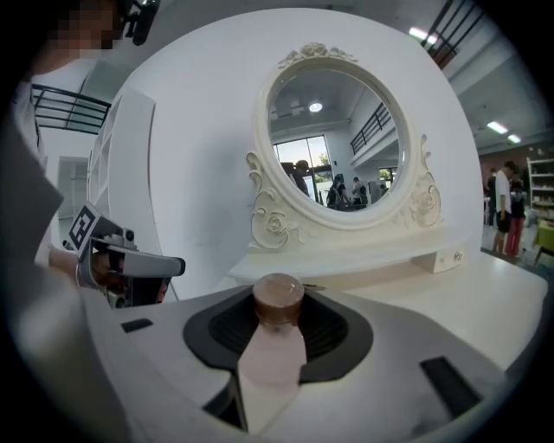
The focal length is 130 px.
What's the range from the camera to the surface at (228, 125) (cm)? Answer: 43 centimetres
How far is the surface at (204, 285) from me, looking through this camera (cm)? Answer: 57 centimetres
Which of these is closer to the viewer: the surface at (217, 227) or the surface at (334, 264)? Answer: the surface at (334, 264)
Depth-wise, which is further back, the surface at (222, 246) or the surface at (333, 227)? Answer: the surface at (222, 246)
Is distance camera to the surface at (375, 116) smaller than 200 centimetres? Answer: nope
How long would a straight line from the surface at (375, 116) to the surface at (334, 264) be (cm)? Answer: 429 centimetres
